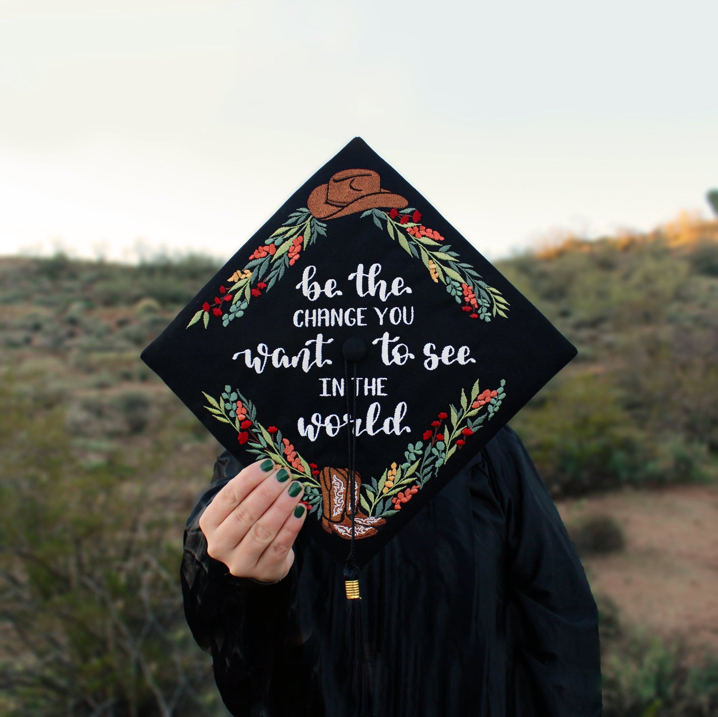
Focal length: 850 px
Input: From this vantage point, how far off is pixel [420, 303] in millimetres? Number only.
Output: 672
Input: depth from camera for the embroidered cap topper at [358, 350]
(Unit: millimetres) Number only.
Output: 657
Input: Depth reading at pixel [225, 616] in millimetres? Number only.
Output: 656
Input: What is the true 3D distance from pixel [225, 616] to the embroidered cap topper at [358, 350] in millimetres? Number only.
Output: 229
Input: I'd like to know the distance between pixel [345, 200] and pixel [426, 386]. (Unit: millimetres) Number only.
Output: 164
